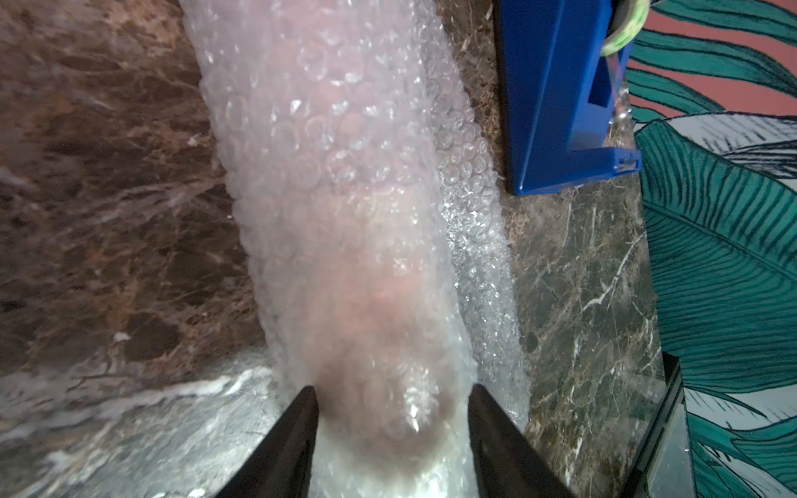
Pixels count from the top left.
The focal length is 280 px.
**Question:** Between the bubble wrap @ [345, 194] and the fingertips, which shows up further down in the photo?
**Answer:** the fingertips

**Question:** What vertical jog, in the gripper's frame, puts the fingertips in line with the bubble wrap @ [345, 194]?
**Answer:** up: 2.4 in

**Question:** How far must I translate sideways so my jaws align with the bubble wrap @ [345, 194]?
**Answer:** left: 0.6 in

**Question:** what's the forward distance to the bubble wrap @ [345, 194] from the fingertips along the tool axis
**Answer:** 1.0 in

